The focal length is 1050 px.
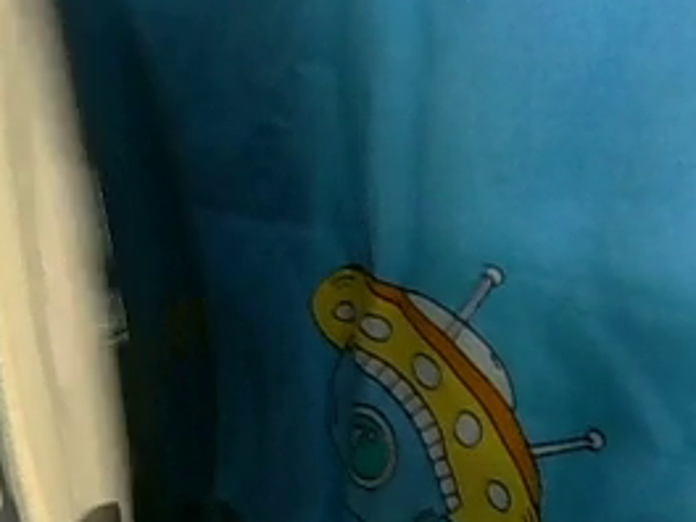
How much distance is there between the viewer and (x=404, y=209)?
0.520 ft

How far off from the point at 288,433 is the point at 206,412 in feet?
0.055

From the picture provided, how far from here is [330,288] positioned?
172 mm

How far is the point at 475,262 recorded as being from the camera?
0.488 feet

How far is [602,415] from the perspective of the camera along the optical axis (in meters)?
0.135

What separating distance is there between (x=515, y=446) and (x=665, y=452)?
0.075 ft

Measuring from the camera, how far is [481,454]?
15.1cm

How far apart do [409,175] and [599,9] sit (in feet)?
0.121

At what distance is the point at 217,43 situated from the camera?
19.1cm

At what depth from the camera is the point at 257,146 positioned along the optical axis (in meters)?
0.185

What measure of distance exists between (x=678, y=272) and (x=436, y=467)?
0.162 ft

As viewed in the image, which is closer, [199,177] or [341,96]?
[341,96]

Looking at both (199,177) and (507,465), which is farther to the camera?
(199,177)

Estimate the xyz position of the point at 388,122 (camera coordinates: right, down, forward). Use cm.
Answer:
(0.6, -2.0, 15.9)

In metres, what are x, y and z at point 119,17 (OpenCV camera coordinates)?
(-0.043, -0.046, 0.200)

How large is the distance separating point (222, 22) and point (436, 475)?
8.8 cm

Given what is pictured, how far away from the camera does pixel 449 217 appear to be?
152 millimetres

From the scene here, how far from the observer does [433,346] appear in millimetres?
156

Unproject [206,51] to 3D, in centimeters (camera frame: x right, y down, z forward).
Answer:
(-2.6, -3.8, 19.3)
